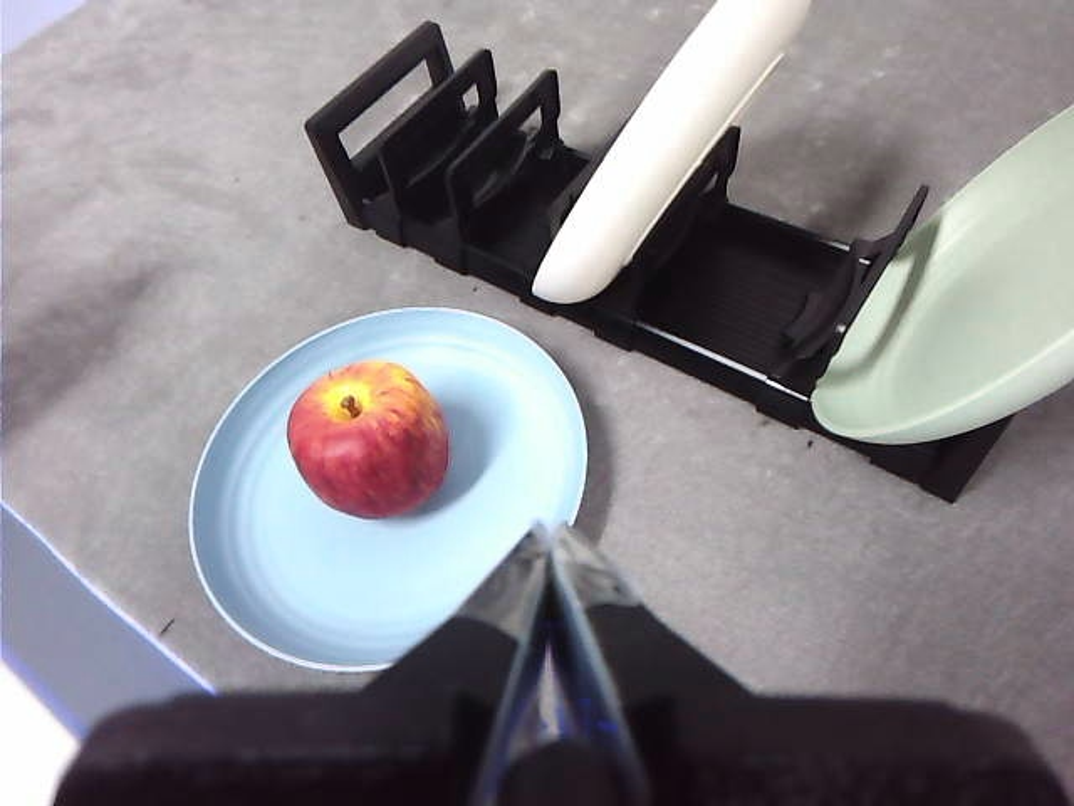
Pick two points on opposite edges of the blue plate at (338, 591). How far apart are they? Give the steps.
True size ≈ 20.2 cm
Edges: (215, 606), (540, 348)
Size in pixels = √((540 - 215)² + (606 - 348)²) = 415 px
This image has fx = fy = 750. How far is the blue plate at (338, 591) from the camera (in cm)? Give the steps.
Depth = focal length · true size / size in pixels = 750 · 20.2 / 415 = 36.5 cm
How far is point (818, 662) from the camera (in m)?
0.325
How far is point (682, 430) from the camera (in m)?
0.396
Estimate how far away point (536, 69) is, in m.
0.581
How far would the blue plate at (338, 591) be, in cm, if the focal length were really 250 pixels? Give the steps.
Depth = focal length · true size / size in pixels = 250 · 20.2 / 415 = 12.2 cm
